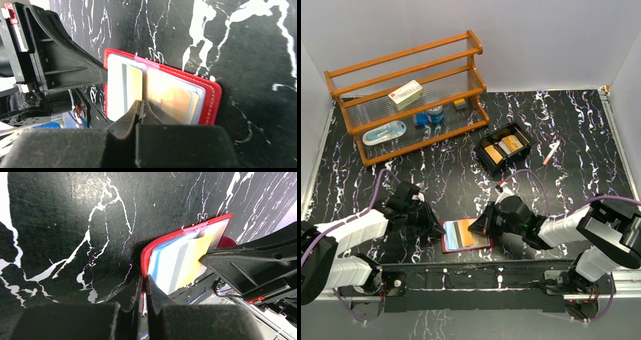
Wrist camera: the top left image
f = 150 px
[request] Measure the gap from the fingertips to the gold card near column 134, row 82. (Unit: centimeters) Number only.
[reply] 2.6
